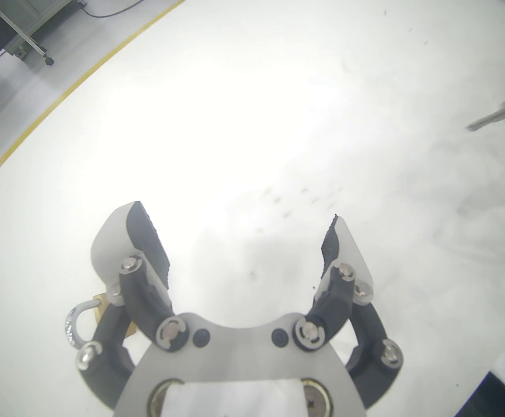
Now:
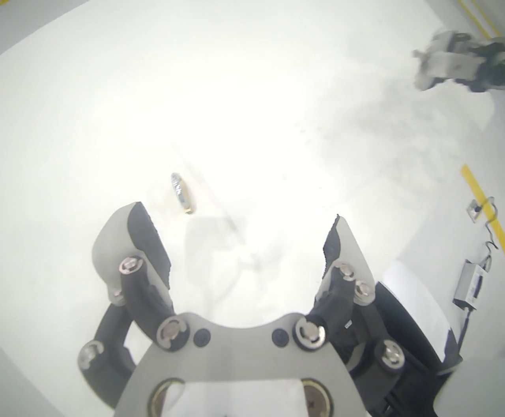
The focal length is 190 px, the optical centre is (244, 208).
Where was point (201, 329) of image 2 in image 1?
on the gripper
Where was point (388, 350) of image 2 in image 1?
on the gripper
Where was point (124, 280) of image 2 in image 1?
on the gripper
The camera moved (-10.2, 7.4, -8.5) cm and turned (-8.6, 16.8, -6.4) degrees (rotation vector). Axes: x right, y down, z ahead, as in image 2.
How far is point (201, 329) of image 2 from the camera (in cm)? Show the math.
Match in image 1: it moves with the camera, so can't triangulate
Estimated depth ≈ 6.4 cm
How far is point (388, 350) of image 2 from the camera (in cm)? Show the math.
Match in image 1: it moves with the camera, so can't triangulate
Estimated depth ≈ 6.7 cm
